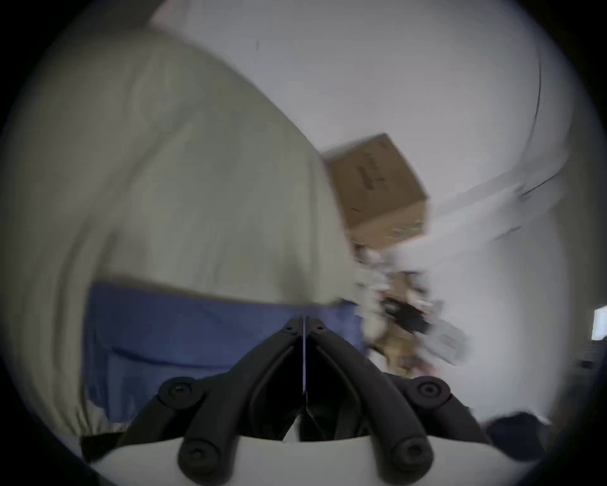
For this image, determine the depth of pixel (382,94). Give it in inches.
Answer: It's about 29.3 in away.
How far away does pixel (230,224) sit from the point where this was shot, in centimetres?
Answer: Roughly 28.4 cm.
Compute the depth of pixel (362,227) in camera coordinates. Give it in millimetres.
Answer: The depth is 974 mm.
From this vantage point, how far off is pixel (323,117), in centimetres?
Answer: Approximately 90.0 cm.
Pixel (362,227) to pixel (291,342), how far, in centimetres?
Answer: roughly 96.5 cm
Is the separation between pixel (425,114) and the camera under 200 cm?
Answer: Yes
